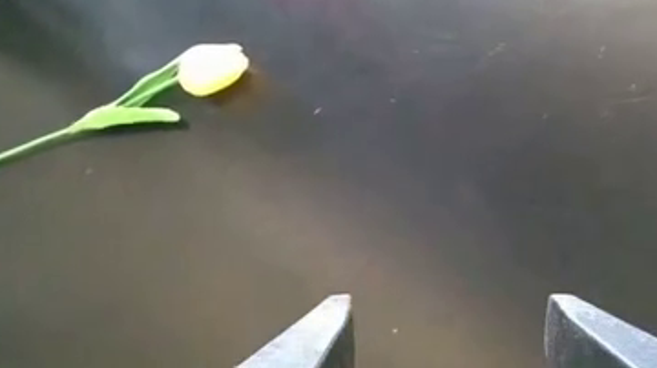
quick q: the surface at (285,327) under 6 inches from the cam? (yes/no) no
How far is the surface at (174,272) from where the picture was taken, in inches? 16
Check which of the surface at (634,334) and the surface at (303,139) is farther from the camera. surface at (303,139)
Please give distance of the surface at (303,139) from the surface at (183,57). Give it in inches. 5
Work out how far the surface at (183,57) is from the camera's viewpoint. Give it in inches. 18
